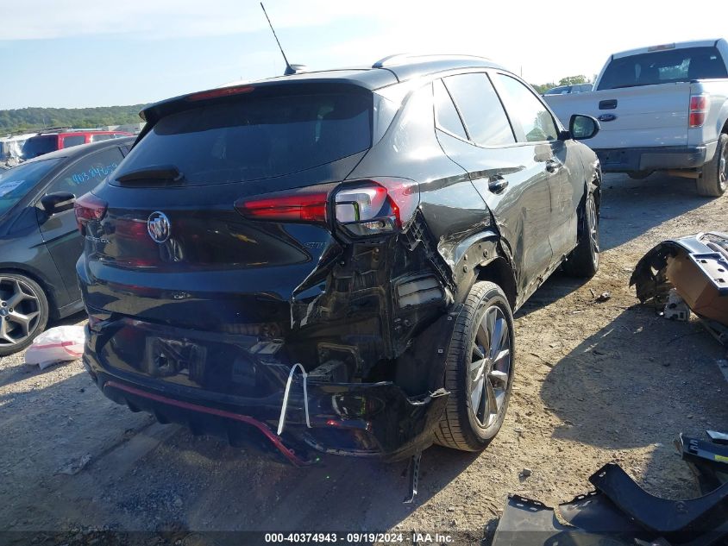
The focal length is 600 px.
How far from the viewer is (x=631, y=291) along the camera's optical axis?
5158 mm

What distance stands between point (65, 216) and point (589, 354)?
179 inches

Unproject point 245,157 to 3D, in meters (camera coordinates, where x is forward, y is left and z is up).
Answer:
(2.51, 0.50, 0.48)

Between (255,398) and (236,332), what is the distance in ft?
0.86

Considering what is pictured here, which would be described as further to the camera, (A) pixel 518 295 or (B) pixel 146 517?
(A) pixel 518 295

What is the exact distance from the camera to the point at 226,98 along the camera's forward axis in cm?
276

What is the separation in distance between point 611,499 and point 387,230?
4.57 feet

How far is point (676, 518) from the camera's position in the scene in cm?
219

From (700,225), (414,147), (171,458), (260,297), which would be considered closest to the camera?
(260,297)

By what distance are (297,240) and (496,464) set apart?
62.5 inches

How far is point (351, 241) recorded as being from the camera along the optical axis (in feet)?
7.31

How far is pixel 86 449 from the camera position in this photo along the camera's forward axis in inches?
136

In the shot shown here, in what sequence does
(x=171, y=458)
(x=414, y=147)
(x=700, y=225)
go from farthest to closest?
(x=700, y=225) > (x=171, y=458) > (x=414, y=147)

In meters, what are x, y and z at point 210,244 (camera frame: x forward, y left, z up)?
(2.37, 0.61, 0.11)

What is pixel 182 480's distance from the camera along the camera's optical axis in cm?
306

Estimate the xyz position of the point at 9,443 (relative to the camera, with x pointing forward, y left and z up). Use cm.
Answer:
(360, 212, -102)

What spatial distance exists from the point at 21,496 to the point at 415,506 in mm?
2019

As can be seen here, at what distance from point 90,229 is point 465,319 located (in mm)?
1847

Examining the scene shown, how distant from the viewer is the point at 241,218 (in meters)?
2.31

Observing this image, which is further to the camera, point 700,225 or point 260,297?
point 700,225

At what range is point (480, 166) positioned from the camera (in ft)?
10.2

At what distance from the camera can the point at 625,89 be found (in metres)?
7.73

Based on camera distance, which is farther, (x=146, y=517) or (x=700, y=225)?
(x=700, y=225)
